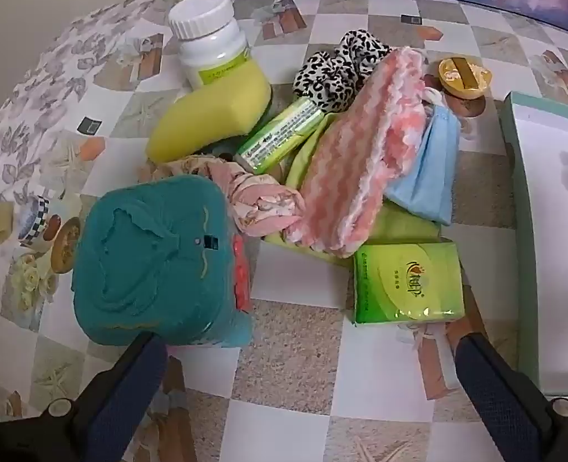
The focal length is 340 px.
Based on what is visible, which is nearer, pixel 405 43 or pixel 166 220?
pixel 166 220

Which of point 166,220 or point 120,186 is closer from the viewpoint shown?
point 166,220

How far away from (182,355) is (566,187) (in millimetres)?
322

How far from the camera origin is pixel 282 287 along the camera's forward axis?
0.727ft

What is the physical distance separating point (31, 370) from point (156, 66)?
0.351 m

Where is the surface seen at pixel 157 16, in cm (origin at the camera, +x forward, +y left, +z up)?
(39.3, 18.5, 30.2)

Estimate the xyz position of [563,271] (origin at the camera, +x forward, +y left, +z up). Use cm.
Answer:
(18.4, -20.0, -2.8)

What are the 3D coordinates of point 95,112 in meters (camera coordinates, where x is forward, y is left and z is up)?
(0.324, 0.213, 0.132)

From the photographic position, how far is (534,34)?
0.969 feet

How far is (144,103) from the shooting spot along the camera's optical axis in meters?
0.328

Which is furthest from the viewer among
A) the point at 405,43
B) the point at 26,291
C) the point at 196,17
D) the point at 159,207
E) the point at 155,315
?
the point at 405,43

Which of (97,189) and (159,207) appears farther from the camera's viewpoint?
(97,189)

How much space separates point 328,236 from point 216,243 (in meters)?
0.074

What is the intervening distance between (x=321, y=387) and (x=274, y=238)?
10.2cm

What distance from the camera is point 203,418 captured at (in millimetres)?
190

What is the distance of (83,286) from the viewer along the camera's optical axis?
14.4cm

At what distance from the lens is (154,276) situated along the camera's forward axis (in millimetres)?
140

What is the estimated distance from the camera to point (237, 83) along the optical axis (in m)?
0.231

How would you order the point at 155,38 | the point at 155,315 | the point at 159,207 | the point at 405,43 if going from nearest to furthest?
1. the point at 155,315
2. the point at 159,207
3. the point at 405,43
4. the point at 155,38

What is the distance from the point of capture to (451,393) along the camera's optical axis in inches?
6.81

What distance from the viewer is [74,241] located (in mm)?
264

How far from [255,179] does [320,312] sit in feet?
0.303

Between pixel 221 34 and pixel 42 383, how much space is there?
32.1cm
